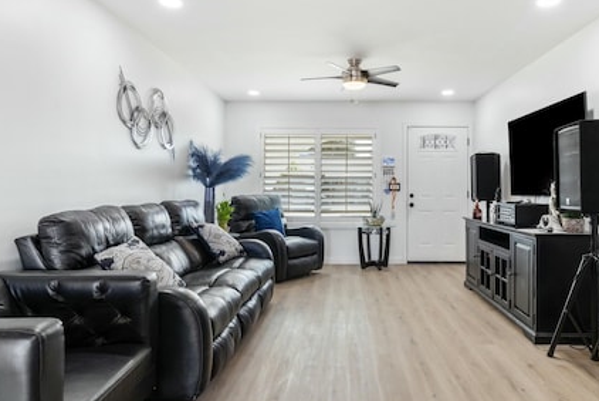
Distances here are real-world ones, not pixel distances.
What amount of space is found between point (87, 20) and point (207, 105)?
9.49 ft

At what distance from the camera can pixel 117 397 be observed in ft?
6.23

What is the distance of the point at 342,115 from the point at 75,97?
441cm

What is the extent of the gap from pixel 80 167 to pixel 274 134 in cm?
403

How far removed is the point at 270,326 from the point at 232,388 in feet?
3.91

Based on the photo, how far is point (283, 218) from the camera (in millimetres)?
6834

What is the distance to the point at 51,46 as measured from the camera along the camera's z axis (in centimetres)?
299

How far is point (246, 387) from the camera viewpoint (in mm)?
2713

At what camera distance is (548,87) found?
432 centimetres

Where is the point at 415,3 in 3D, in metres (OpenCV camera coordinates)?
(0.86, -1.45, 3.31)

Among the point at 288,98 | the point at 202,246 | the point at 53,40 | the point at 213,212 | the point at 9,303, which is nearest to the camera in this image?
the point at 9,303

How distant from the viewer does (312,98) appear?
22.5 feet

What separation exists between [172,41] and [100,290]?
9.37 feet

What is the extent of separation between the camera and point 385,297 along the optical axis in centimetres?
487

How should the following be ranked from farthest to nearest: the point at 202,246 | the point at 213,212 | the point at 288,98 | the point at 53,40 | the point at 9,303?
the point at 288,98
the point at 213,212
the point at 202,246
the point at 53,40
the point at 9,303

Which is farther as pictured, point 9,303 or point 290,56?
point 290,56

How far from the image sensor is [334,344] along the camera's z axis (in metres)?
3.40

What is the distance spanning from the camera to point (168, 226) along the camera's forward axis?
4.08 meters

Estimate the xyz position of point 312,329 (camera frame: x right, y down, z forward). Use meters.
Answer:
(0.12, 1.06, 3.78)

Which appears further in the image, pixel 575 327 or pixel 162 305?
pixel 575 327

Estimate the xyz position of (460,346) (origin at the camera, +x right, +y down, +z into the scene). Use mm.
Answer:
(1205, 1084, 3342)

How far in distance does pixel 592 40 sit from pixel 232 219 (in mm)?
4275

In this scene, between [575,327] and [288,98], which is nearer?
[575,327]
